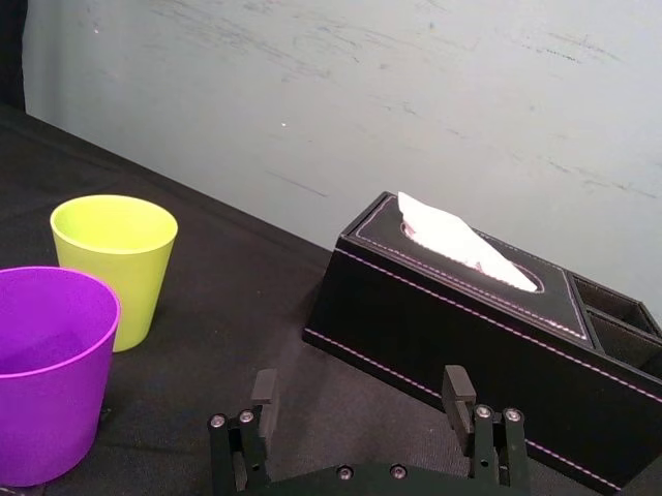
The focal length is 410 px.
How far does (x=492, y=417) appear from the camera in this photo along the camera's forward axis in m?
0.150

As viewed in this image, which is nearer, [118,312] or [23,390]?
[23,390]

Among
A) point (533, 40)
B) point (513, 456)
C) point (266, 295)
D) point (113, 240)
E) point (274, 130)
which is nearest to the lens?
point (513, 456)

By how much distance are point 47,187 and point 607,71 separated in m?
0.655

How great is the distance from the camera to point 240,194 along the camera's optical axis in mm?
759

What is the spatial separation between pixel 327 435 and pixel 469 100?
50.4cm

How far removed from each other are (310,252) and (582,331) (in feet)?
0.846

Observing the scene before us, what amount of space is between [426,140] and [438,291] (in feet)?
1.354

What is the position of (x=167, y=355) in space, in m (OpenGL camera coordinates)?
(-0.109, -0.066, -0.263)

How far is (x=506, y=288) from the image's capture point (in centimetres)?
27.8

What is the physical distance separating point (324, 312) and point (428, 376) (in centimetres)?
8.7

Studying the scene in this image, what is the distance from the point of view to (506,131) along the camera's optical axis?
0.575 meters

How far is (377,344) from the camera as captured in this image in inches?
11.47

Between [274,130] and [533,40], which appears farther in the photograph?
[274,130]

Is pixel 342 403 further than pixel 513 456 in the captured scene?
Yes

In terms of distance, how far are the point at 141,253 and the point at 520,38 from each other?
0.545 meters

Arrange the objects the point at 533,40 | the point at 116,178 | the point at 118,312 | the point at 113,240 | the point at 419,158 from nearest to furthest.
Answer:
the point at 118,312
the point at 113,240
the point at 116,178
the point at 533,40
the point at 419,158

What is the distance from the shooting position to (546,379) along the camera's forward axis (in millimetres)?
255

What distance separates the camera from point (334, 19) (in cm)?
59.4

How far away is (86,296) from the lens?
0.616 ft

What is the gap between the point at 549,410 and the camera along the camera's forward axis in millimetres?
263

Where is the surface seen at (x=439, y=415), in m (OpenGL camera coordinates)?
(0.075, -0.116, -0.291)

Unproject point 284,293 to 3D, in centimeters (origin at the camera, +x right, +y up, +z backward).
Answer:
(-4.4, -3.5, -35.8)
